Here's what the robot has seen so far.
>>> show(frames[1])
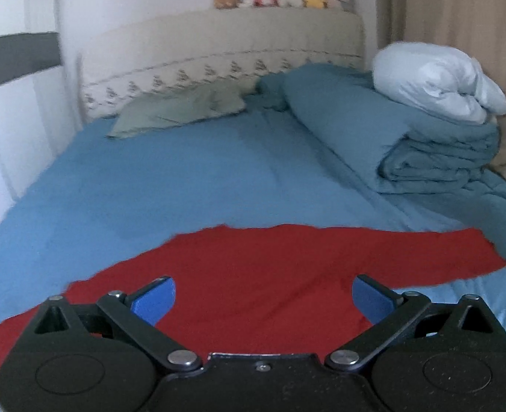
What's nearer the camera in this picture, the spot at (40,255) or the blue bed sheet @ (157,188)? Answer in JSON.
{"value": "spot at (40,255)"}
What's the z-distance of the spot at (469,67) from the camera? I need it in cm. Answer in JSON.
{"value_cm": 45.8}
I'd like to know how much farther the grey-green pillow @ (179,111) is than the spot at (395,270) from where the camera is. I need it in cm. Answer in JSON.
{"value_cm": 70.9}
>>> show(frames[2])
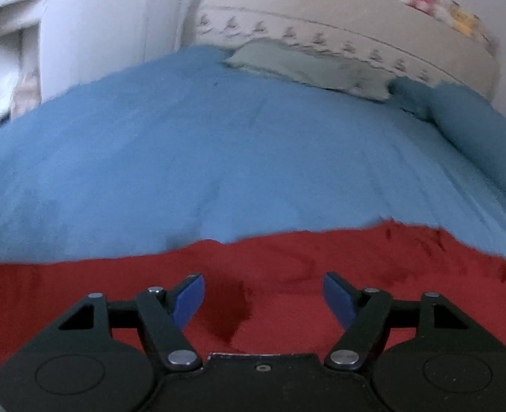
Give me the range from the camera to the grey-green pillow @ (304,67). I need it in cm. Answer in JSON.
{"value_cm": 87.2}
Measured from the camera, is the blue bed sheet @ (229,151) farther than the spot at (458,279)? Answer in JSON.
{"value": true}
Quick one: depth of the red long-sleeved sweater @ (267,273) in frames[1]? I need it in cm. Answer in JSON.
{"value_cm": 41.8}
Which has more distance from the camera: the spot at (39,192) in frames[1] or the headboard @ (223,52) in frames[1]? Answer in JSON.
{"value": "headboard @ (223,52) in frames[1]"}
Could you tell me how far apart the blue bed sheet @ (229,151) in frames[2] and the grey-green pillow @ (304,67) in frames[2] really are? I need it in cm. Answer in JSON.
{"value_cm": 68.9}
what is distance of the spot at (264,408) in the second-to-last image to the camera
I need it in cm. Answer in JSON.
{"value_cm": 4.2}
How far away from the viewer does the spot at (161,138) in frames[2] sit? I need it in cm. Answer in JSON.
{"value_cm": 36.2}
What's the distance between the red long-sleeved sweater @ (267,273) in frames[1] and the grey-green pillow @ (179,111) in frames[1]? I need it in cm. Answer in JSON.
{"value_cm": 92.9}
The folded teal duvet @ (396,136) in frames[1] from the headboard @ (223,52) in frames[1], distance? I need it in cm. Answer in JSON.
{"value_cm": 116.7}
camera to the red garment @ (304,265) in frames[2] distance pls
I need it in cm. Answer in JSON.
{"value_cm": 22.2}
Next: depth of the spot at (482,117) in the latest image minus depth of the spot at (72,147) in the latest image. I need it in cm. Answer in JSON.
{"value_cm": 27.8}
